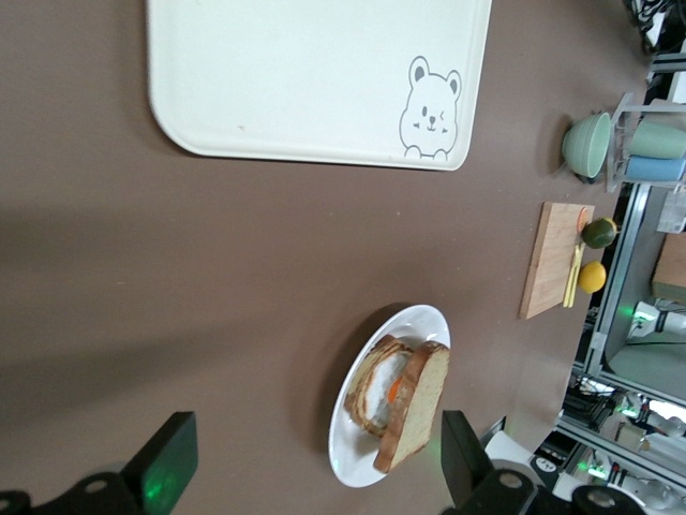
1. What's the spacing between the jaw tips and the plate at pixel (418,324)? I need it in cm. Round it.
It's 35 cm.
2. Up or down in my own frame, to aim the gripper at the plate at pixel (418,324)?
Move the gripper down.
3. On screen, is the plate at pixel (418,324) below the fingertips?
No.
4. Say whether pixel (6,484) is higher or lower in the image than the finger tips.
Pixel (6,484) is lower in the image.
